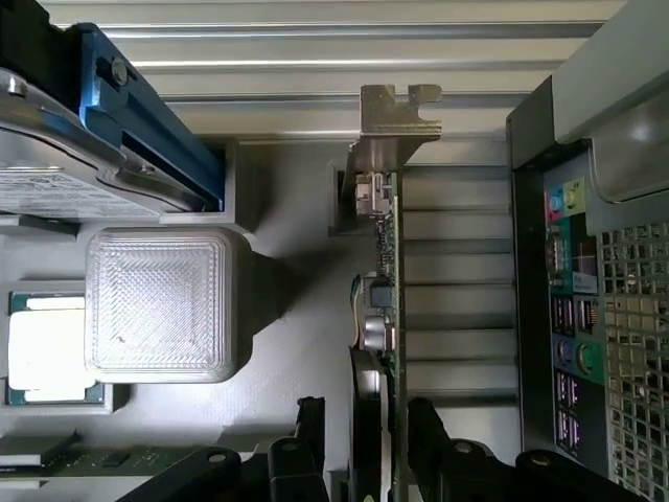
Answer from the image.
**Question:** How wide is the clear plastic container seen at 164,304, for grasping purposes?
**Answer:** approximately 0.028 metres

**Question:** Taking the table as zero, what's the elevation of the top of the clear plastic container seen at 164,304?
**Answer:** approximately 0.144 metres

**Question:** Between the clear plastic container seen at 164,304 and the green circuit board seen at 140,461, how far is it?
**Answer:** approximately 0.163 metres

